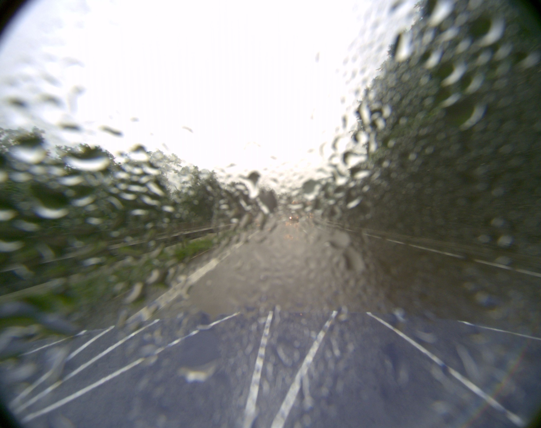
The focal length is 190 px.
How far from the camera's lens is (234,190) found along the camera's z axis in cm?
6791

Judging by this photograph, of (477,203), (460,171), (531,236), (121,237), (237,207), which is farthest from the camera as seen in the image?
(237,207)

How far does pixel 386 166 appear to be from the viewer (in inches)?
635

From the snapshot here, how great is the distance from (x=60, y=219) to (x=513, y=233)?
79.8ft

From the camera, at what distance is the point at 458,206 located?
8.34 m

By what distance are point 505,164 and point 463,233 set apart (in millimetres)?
2799

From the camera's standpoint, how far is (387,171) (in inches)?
606

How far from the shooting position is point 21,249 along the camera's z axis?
8.23m

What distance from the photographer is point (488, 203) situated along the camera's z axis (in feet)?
23.3

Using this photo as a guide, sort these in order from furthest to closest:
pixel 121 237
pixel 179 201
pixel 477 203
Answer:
pixel 179 201, pixel 121 237, pixel 477 203

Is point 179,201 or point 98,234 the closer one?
point 98,234

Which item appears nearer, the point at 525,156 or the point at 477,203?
the point at 525,156

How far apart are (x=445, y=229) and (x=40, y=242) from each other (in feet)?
61.6

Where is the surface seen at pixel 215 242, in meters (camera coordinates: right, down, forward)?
(-2.73, 1.29, 9.34)

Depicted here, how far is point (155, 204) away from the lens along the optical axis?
75.4 ft

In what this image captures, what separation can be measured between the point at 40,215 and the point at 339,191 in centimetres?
3286

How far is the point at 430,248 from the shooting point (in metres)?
8.41

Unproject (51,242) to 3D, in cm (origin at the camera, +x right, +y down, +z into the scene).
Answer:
(-1080, 130, 933)

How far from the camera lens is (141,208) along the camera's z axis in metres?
21.7

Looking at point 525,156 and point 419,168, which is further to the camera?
point 419,168

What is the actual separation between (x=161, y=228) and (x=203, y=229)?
18.0 feet

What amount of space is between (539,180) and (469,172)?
253 centimetres

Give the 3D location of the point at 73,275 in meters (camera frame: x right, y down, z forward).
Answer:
(-3.49, 1.05, 3.35)
